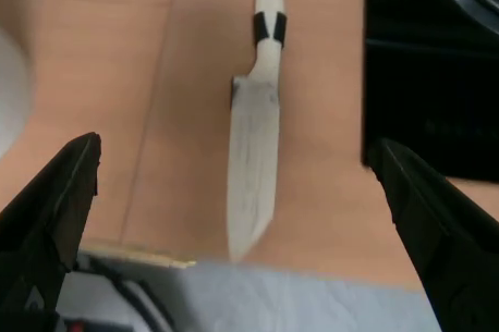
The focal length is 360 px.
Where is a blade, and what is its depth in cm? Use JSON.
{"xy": [252, 171], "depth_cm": 32.7}
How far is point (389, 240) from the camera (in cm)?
32.0
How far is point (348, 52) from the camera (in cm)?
38.2
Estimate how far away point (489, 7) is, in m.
0.39
